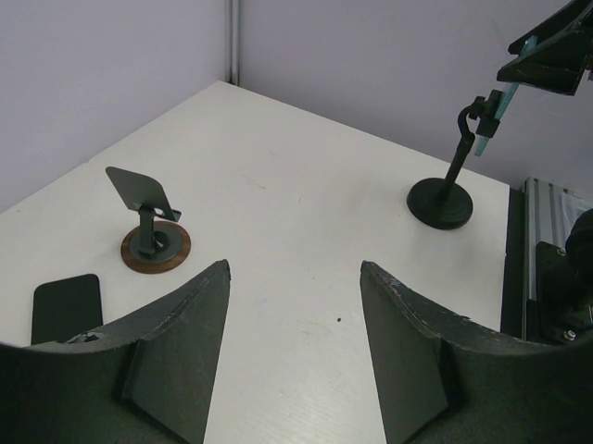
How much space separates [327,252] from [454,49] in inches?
18.60

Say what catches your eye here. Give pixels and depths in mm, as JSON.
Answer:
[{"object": "black phone", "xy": [65, 306], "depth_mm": 428}, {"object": "small phone stand", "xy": [154, 242], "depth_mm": 488}]

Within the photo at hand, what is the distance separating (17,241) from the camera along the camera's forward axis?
488 millimetres

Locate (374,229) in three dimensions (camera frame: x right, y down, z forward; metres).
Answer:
(0.125, 0.003, 0.597)

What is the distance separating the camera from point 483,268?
568 mm

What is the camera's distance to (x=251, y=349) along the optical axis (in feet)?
1.41

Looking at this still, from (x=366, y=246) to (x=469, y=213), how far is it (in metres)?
0.21

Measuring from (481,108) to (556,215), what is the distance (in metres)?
0.34

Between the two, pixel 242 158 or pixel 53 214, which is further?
pixel 242 158

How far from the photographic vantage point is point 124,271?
48.0 centimetres

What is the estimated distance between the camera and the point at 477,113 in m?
0.49

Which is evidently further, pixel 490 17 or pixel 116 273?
pixel 490 17

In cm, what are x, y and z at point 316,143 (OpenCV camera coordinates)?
(3.6, -17.2, 74.4)

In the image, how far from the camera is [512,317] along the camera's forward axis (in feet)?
1.68

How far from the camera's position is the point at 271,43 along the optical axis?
2.716ft

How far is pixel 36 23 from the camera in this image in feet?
1.52

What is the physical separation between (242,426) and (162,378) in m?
0.34

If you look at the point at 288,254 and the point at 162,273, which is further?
the point at 288,254
